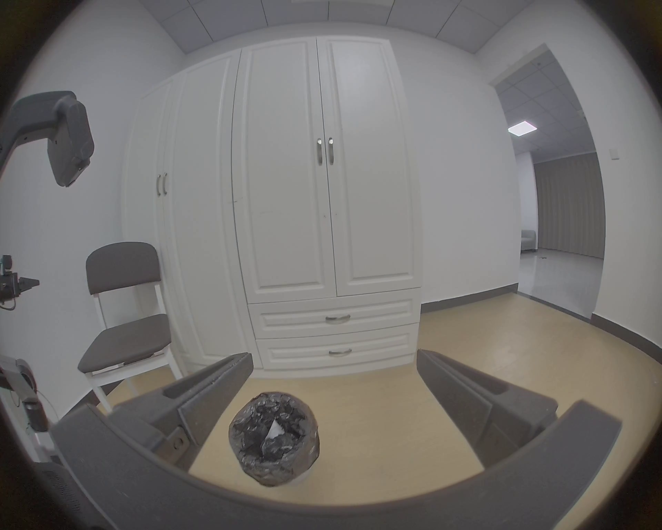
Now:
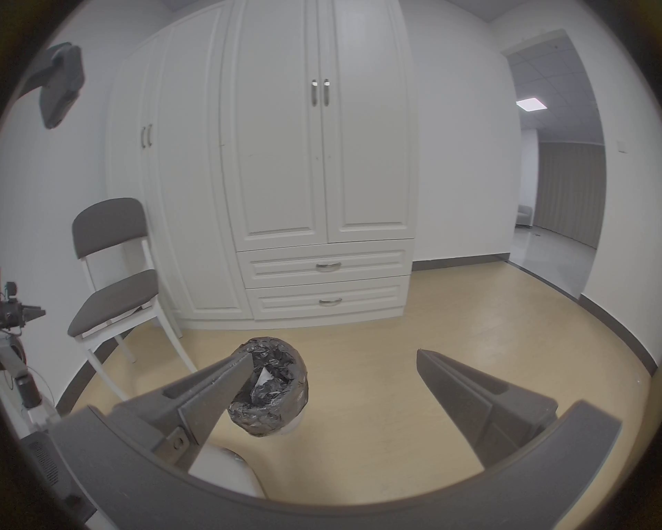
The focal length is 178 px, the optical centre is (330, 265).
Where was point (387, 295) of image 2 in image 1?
[396, 343]
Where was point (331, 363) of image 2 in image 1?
[341, 415]
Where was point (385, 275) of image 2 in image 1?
[394, 324]
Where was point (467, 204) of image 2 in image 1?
[471, 242]
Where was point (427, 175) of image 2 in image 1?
[430, 219]
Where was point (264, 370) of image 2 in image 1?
[274, 423]
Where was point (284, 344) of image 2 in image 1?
[295, 400]
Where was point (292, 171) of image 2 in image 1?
[302, 228]
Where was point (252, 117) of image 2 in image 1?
[263, 176]
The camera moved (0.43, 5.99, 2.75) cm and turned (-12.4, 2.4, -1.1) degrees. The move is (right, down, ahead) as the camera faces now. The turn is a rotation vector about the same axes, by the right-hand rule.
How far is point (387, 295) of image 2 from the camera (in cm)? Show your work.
Match in image 1: (396, 343)
Lens distortion: too large to triangulate
Estimated depth ≈ 86.4 cm
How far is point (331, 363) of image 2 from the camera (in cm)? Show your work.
Match in image 1: (341, 415)
Lens distortion: too large to triangulate
Estimated depth ≈ 69.5 cm
